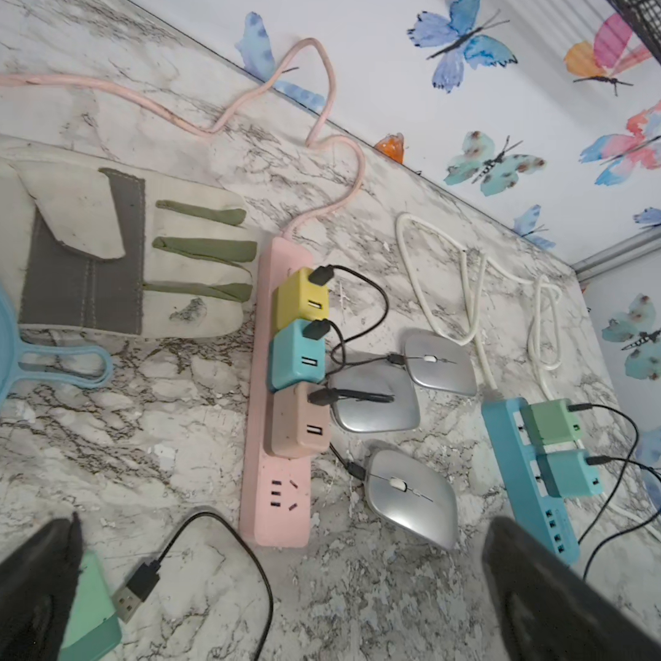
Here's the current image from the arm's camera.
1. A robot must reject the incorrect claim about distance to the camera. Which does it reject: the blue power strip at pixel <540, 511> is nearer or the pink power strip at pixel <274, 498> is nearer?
the blue power strip is nearer
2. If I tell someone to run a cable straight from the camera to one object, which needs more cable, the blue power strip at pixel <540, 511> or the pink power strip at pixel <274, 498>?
the blue power strip
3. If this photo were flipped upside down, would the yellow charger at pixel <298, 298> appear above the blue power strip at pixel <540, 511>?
no
